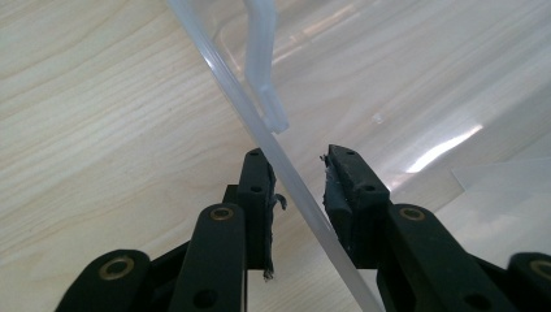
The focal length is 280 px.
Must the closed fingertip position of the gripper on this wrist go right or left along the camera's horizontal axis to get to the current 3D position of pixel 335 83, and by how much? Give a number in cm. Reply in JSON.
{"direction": "right", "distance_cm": 3.0}

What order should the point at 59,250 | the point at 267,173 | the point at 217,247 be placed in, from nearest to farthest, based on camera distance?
the point at 217,247
the point at 267,173
the point at 59,250

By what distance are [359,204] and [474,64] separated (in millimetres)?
174

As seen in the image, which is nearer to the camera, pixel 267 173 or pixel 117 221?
pixel 267 173

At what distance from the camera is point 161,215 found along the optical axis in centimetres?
17.1

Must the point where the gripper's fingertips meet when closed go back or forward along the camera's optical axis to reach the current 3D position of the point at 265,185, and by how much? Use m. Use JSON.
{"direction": "back", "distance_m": 0.030}

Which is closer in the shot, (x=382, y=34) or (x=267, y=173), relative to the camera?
(x=267, y=173)

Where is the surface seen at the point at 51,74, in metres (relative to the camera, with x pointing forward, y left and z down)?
(0.179, 0.144, -0.052)

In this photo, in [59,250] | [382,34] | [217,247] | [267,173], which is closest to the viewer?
[217,247]

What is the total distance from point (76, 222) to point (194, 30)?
0.141m

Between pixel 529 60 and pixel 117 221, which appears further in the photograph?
pixel 529 60

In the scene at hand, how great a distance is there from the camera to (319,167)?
6.98 inches

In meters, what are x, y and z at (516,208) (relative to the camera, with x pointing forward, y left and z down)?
(0.178, -0.153, 0.033)

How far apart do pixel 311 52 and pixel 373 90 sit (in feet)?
0.157

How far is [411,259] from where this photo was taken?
6.0 centimetres

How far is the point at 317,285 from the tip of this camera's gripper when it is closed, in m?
0.090

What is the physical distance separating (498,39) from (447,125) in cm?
7.3

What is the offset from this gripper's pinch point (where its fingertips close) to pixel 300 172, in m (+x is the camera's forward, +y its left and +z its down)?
(0.063, -0.006, 0.003)

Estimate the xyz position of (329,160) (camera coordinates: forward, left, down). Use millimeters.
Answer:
(113, -21, 2)

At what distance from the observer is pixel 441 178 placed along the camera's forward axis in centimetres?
17.9

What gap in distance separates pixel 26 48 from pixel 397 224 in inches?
9.33

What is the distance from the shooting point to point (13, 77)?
178mm

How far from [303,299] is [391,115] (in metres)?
0.128

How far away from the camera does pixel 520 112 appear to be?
18.6 cm

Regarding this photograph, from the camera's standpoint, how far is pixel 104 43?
18.3cm

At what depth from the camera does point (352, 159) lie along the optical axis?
9.7cm

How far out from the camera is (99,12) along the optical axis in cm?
18.5
